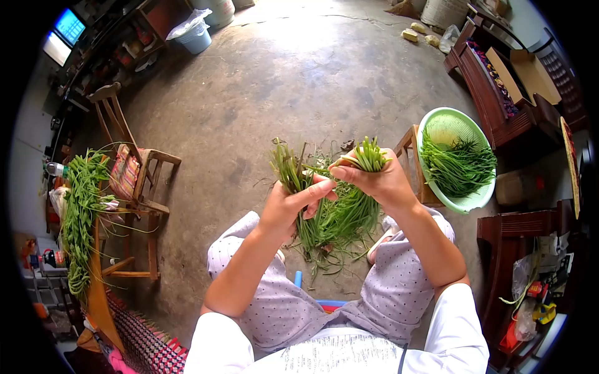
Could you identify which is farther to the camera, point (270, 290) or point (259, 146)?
point (259, 146)

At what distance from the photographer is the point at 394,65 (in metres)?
0.911

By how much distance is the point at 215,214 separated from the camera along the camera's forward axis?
2.869 ft

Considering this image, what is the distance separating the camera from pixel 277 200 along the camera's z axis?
10.33 inches

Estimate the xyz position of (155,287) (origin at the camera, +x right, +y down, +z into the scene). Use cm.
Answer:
(-93.2, 64.0, 83.2)

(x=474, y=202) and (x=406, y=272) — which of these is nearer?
(x=406, y=272)

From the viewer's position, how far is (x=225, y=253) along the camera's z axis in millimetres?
349

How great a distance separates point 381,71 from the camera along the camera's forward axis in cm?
91.4

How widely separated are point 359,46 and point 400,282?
4.256ft

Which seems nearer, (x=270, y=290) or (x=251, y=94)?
(x=270, y=290)

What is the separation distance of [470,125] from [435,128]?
0.138 m

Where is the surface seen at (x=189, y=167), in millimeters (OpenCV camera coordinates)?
(-628, -110, 936)

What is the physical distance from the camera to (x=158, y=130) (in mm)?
1024

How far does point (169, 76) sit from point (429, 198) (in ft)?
6.206

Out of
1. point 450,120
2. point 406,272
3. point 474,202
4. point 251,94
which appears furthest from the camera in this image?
point 251,94

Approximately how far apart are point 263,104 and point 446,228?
3.178 ft

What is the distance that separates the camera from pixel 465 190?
0.462m

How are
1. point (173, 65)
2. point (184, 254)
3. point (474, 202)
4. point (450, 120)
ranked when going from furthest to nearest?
point (173, 65) → point (184, 254) → point (450, 120) → point (474, 202)

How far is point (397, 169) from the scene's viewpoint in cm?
22.3

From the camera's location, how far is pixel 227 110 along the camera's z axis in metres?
0.973

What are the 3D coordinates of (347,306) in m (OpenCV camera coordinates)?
(0.124, 0.327, 0.446)

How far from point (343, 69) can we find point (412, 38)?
0.717m

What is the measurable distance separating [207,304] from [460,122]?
34.00 inches
